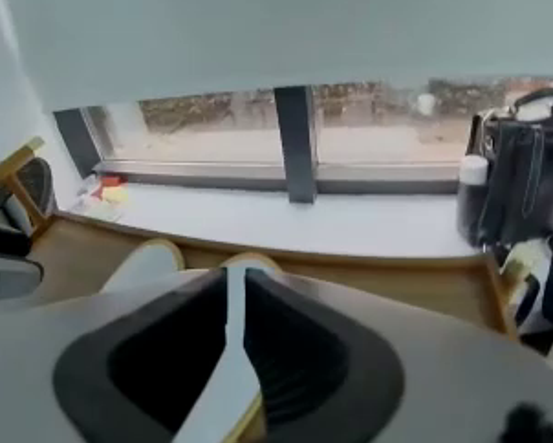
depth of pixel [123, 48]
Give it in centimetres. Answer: 53.4 cm.
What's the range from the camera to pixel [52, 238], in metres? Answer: 0.389 m.
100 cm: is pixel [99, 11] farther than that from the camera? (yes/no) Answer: No.
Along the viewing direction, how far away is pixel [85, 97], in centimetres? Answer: 67.4 cm.
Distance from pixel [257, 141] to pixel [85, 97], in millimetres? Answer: 590 mm.
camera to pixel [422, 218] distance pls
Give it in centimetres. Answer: 72.8 cm.
